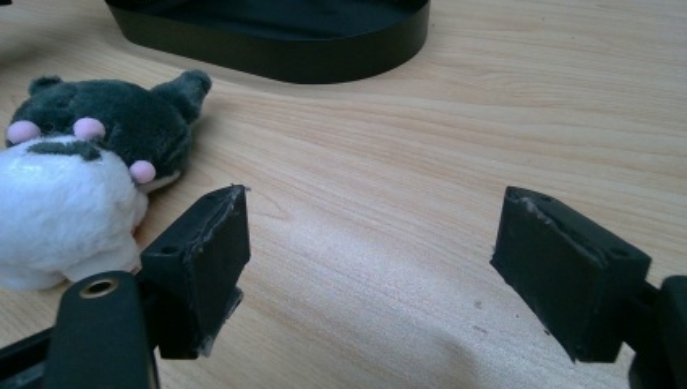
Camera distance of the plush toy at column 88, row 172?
12.3 cm.
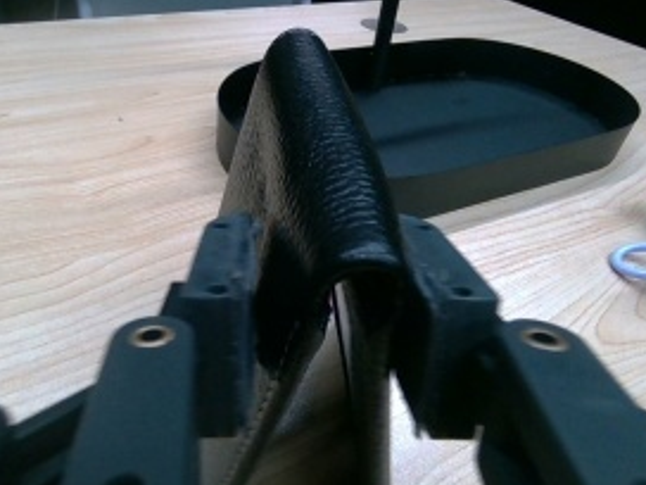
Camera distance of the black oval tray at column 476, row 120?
37.6 cm.
